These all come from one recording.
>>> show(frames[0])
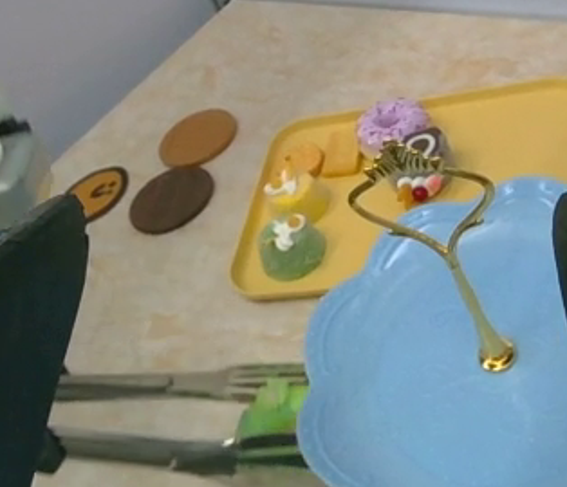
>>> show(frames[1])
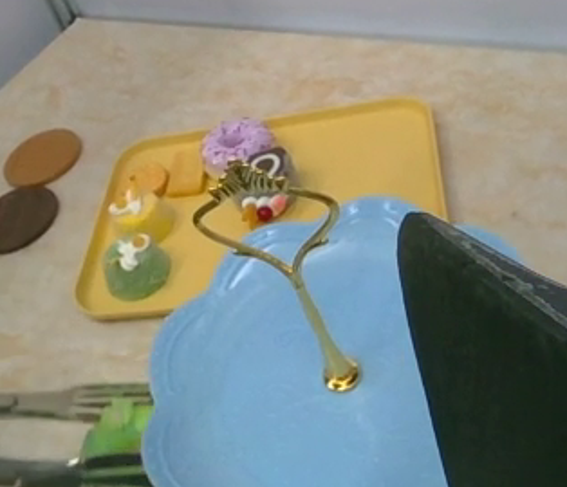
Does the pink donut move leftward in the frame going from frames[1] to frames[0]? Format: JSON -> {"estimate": "no"}
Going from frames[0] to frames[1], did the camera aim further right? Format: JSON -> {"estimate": "yes"}
